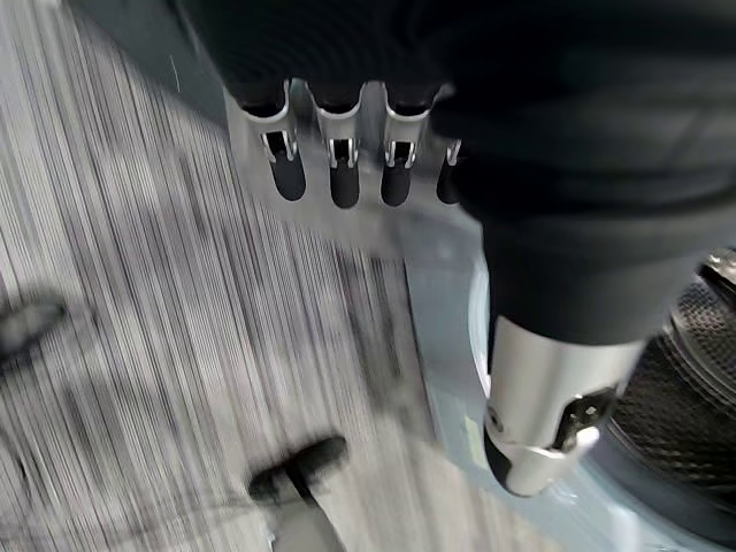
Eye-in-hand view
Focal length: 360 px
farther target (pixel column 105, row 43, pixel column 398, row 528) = Pixel column 398, row 528.
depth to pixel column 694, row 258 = 5 centimetres.
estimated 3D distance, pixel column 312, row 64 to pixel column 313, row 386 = 61 centimetres.
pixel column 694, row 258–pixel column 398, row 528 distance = 81 centimetres.
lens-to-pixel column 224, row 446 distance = 58 centimetres.
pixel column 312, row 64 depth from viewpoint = 7 centimetres.
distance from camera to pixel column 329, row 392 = 65 centimetres.
